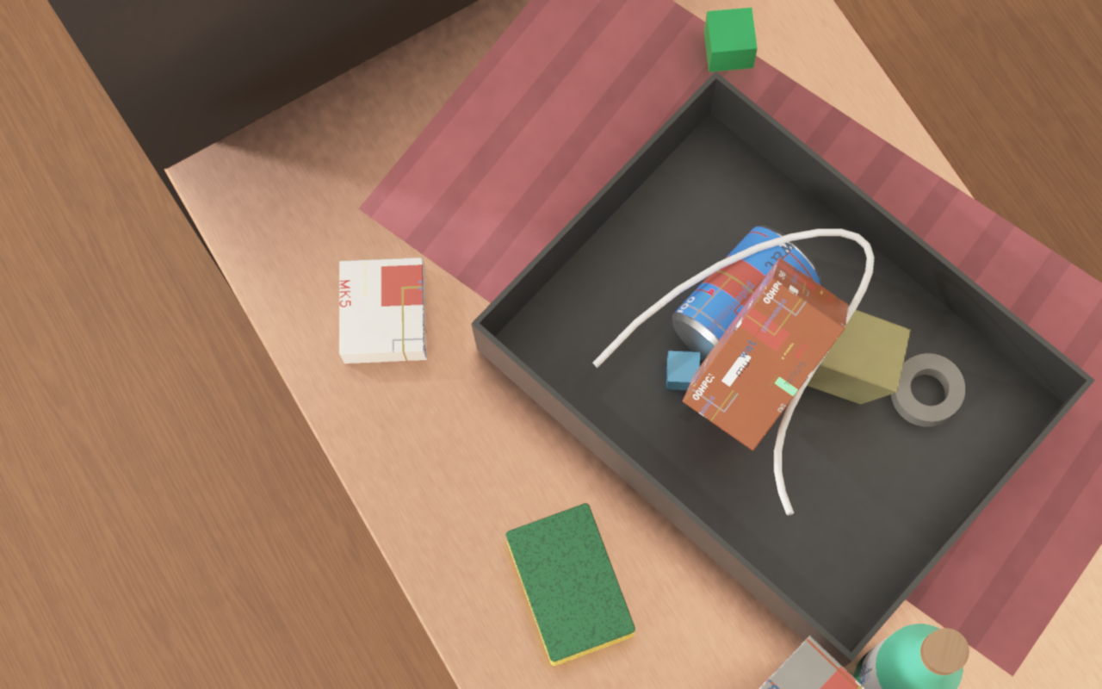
Judging from the image, how far is the block located at [681, 369] from the box located at [382, 310]? -> That's roughly 0.25 m.
Which is closer to the camera if you compare the spot at pixel [789, 216] and the bottle located at [915, 660]? -> That's the bottle located at [915, 660].
How far is the box located at [382, 310] from where the picture was taken? -> Its depth is about 1.47 m.
the depth at the block located at [681, 369]? -> Approximately 1.45 m.
